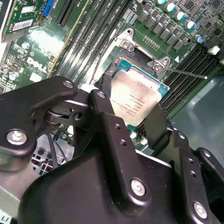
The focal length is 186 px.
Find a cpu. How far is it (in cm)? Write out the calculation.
Pixel: (138, 96)
Edge pixels: (110, 77), (152, 109)
Span in the image = √((152 − 110)² + (109 − 77)²) = 53 px
Physical span ≈ 4.5 cm
Distance from the camera = focal length × physical span ÷ span in the image = 186 × 4.5 ÷ 53 = 15.8 cm
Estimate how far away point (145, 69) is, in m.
0.228
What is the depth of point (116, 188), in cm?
6.3
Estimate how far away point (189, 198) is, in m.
0.071
